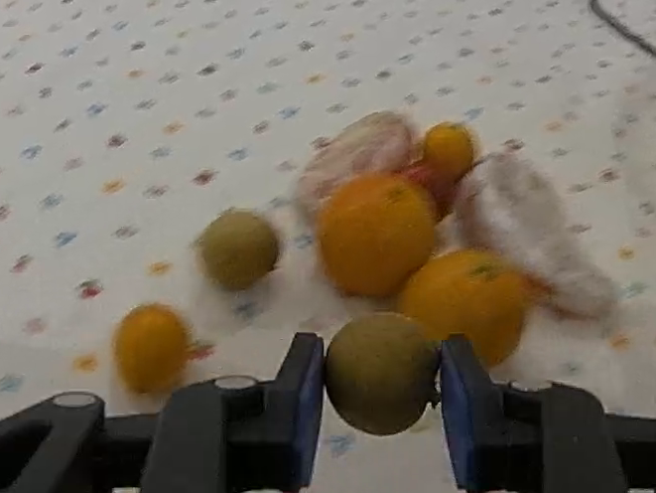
Using the usual image convention with the origin at the top-left corner, which has a greater row index: the brownish-green fruit at pixel column 380, row 367 or the small orange at pixel column 380, row 219?
Answer: the brownish-green fruit
If the brownish-green fruit at pixel column 380, row 367 and the small orange at pixel column 380, row 219 were slid sideways until both sat on one line of sight from the camera, which would be hidden behind the other, the brownish-green fruit at pixel column 380, row 367 or the small orange at pixel column 380, row 219?
Answer: the small orange
